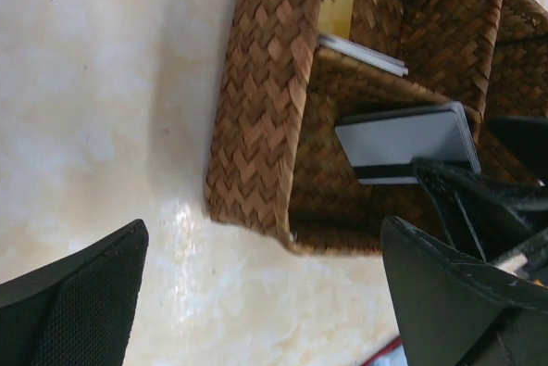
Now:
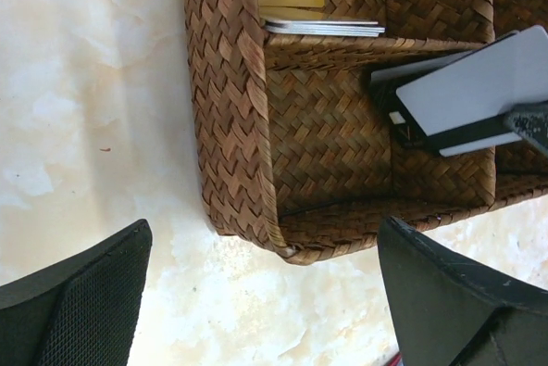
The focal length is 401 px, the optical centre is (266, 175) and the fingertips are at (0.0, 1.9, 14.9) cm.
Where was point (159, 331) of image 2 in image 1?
[177, 305]
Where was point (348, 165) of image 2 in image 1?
[335, 190]
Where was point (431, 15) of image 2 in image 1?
[434, 78]
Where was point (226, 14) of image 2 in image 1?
[283, 20]
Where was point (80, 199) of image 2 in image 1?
[135, 171]
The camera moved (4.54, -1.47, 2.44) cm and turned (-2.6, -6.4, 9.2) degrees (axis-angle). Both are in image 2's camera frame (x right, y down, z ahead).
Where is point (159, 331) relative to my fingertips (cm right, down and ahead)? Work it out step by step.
Match in image 1: (177, 305)
Lens distortion: small
Without the rotation = (177, 305) rotated by (2.6, 6.4, -9.2) degrees = (243, 292)
Disparity in x = 243 − 159 = 84 px
Pixels from centre = 243 − 266 = -23 px
Depth = (focal length × move right − pixels from centre × move ahead) / disparity = (401 × 4.54 − (-23) × 2.44) / 84 = (1820.54 − (-56.12)) / 84 = 1876.66 / 84 = 22.3 cm
Right of the camera = (x − centre x) × depth / focal length = (159 − 266) × 22.3 / 401 = -6.0 cm
Down from the camera = (y − centre y) × depth / focal length = (331 − 175) × 22.3 / 401 = 8.7 cm
From the fingertips = (right, down, depth) − fingertips = (-6.0, 8.7, 22.3) − (0.0, 1.9, 14.9) = (-6.0, 6.8, 7.4) cm
Would closing now pinch that exact spot? no
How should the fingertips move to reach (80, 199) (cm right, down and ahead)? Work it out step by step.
Match in image 1: (135, 171)
Lens distortion: small
Without the rotation = (135, 171) rotated by (2.6, 6.4, -9.2) degrees = (182, 170)
Disparity in x = 182 − 80 = 102 px
Pixels from centre = 182 − 266 = -84 px
Depth = (focal length × move right − pixels from centre × move ahead) / disparity = (401 × 4.54 − (-84) × 2.44) / 102 = (1820.54 − (-204.96)) / 102 = 2025.5 / 102 = 19.9 cm
Right of the camera = (x − centre x) × depth / focal length = (80 − 266) × 19.9 / 401 = -9.2 cm
Down from the camera = (y − centre y) × depth / focal length = (199 − 175) × 19.9 / 401 = 1.2 cm
From the fingertips = (right, down, depth) − fingertips = (-9.2, 1.2, 19.9) − (0.0, 1.9, 14.9) = (-9.2, -0.7, 5.0) cm
Would closing now pinch that exact spot? no
